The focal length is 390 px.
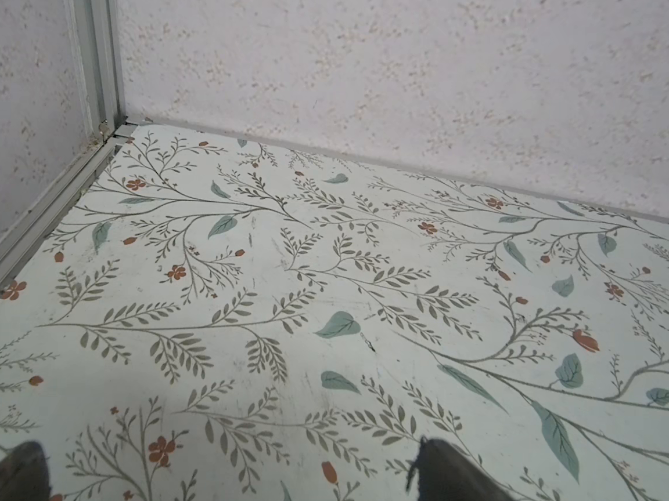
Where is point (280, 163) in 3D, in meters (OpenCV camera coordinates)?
(-0.058, -0.082, 0.392)

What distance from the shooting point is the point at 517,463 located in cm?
24.2

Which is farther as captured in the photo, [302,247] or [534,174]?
[534,174]

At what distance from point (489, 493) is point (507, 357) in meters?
0.227

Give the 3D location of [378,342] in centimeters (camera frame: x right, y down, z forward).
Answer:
(2.5, 5.6, 27.1)

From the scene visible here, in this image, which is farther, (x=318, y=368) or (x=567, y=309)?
(x=567, y=309)

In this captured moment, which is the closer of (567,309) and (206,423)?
(206,423)

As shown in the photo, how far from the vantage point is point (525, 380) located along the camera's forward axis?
28.5 centimetres

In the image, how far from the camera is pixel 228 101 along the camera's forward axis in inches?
16.96

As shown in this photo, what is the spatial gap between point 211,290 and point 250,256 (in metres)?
0.044

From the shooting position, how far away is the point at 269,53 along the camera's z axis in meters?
0.402

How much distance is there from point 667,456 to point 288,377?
0.702 ft

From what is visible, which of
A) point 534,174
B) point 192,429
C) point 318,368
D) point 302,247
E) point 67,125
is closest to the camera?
point 192,429

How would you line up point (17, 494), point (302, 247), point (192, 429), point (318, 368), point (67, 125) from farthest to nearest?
1. point (67, 125)
2. point (302, 247)
3. point (318, 368)
4. point (192, 429)
5. point (17, 494)

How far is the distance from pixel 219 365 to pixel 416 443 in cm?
11.6

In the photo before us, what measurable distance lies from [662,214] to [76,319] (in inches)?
23.45

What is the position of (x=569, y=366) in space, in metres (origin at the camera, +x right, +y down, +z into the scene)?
(0.146, 0.070, 0.302)

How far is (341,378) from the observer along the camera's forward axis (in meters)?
0.245

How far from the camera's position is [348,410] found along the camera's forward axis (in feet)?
0.760

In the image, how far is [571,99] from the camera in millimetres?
448

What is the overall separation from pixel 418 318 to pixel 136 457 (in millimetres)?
199

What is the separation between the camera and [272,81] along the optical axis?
1.377 feet

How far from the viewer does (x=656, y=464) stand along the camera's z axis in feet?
0.877
